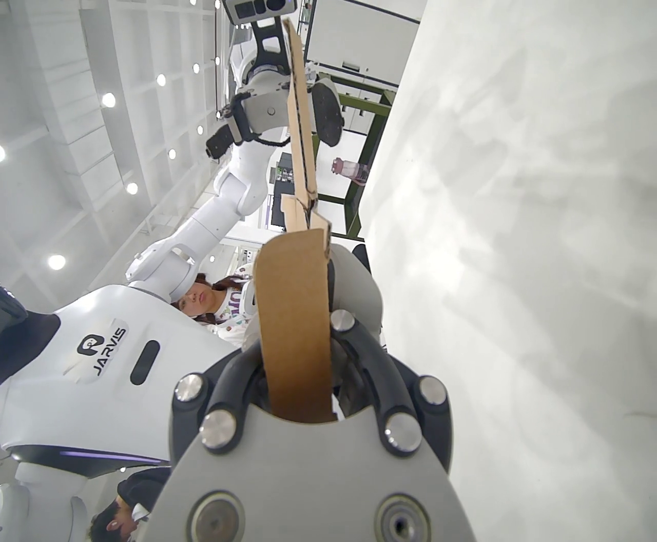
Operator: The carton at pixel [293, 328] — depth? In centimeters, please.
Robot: Roughly 7.8 centimeters.
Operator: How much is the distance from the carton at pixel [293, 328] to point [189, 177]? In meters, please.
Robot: Roughly 7.050 meters.
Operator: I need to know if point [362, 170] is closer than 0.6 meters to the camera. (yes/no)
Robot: No.
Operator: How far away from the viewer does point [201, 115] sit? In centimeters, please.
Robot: Roughly 593.7 centimeters.
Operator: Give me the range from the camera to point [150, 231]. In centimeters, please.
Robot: Roughly 509.9 centimeters.
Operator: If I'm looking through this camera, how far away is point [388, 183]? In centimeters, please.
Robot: Roughly 53.7 centimeters.
